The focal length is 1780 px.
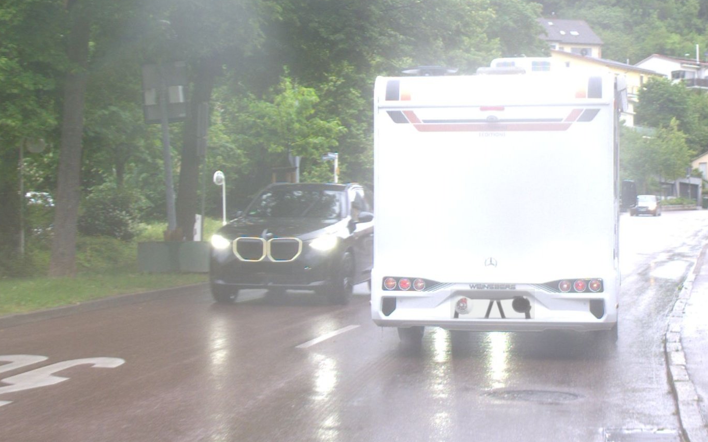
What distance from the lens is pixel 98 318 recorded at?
2113cm

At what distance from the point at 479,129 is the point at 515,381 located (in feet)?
7.40

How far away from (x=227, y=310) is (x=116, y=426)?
10959 mm

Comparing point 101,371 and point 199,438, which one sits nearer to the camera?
point 199,438

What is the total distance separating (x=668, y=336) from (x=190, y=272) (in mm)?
10867

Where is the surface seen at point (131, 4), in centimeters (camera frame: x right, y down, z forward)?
(-302, -293, 2407)

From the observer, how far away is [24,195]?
3689 centimetres

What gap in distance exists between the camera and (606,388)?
15548 millimetres

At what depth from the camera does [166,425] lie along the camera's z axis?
11.7 m

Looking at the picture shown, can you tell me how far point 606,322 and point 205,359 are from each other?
3597 millimetres

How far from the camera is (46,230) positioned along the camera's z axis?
37.6 metres

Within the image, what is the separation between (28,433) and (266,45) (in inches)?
678

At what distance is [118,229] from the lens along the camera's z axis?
45.4 m

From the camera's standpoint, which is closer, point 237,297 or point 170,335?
point 170,335

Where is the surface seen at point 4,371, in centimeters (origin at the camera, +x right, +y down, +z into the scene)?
(-293, 126, 1483)

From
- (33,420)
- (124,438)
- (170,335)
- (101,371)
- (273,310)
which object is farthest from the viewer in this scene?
(273,310)

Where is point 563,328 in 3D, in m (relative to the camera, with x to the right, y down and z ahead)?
(1.84, 0.94, 15.68)

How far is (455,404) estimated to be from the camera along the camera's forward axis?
13.0 m

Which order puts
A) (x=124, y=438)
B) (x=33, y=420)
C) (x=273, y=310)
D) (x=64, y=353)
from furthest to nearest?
(x=273, y=310) → (x=64, y=353) → (x=33, y=420) → (x=124, y=438)

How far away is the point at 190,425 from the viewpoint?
11.7 metres

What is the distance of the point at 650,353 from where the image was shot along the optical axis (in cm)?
1699

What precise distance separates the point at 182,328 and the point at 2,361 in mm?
4113

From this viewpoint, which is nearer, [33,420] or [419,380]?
[33,420]
